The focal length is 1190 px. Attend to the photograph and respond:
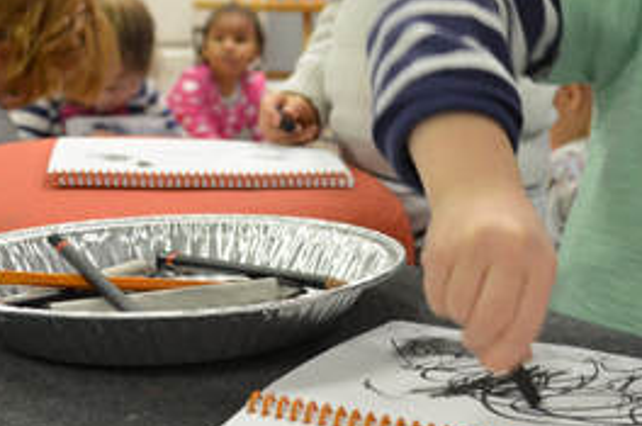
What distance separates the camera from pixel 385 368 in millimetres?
496

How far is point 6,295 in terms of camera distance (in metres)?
0.56

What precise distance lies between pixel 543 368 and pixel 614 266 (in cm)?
21

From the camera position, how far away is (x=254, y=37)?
2.90 meters

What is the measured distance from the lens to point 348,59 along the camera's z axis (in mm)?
1277

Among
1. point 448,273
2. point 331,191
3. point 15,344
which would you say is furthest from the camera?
point 331,191

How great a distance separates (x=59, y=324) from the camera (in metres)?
0.48

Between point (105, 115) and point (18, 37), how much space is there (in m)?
0.62

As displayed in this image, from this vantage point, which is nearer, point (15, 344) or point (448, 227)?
point (448, 227)

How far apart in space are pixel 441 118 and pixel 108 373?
17 cm

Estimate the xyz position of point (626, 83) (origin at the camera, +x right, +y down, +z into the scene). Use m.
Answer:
(0.18, -0.08, 0.70)

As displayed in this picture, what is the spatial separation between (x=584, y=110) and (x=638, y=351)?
1.22 m

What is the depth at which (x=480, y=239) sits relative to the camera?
41 cm

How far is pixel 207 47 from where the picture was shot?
9.42ft

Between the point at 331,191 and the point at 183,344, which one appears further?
the point at 331,191

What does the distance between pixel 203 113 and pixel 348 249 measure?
2.29m

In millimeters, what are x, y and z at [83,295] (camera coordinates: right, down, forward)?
(-109, 37, 556)

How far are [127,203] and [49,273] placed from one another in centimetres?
29

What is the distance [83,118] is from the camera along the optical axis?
2.11m

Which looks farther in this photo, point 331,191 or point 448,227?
point 331,191

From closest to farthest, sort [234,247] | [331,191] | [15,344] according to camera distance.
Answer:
1. [15,344]
2. [234,247]
3. [331,191]

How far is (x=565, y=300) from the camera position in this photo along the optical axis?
73cm

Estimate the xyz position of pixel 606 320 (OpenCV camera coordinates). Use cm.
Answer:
(17, 6, 70)
